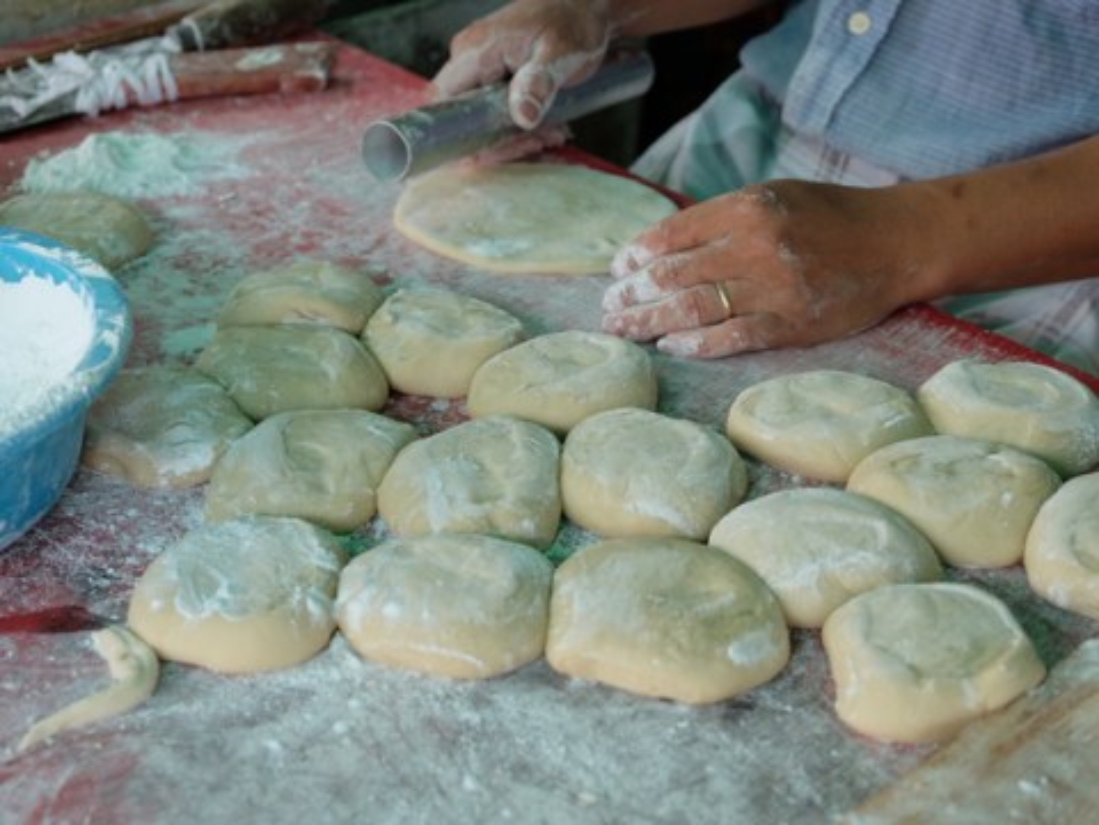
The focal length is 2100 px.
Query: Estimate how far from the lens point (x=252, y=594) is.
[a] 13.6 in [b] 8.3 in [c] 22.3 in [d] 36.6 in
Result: d
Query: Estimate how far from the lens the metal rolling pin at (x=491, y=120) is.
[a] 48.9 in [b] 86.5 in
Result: a
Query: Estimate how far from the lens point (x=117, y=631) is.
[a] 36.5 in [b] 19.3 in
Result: a
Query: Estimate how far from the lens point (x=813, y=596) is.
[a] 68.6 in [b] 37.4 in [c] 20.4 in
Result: b
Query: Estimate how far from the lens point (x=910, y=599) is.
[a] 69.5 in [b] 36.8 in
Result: b
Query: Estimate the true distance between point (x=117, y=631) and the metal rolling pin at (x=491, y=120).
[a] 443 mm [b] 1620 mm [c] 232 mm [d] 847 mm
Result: a
